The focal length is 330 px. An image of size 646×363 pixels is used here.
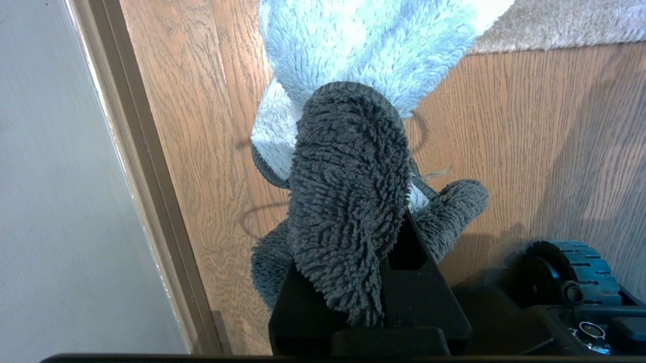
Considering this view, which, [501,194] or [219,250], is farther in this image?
[219,250]

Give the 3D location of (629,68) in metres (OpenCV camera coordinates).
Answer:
(0.400, -0.156, 0.428)

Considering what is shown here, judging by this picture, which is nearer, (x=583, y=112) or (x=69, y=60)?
(x=69, y=60)

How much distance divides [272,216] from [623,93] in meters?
0.526

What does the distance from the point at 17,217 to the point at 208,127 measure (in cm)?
24.3

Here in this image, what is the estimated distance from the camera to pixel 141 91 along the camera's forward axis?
0.447 meters

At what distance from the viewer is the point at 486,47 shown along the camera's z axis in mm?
414

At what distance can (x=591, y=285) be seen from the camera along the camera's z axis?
41.6 cm

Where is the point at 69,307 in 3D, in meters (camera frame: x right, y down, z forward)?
(-0.261, 0.123, 0.339)

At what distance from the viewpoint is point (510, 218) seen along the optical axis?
0.523m

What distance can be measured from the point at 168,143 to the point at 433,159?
39.4cm

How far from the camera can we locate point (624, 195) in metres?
0.499

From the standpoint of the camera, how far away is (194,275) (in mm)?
569

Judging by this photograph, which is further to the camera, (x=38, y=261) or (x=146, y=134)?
(x=146, y=134)

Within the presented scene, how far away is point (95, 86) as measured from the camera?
384mm

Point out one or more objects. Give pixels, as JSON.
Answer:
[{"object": "cloth", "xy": [348, 191]}]

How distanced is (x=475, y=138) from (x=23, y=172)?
1.715ft

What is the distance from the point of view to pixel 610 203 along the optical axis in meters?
0.506
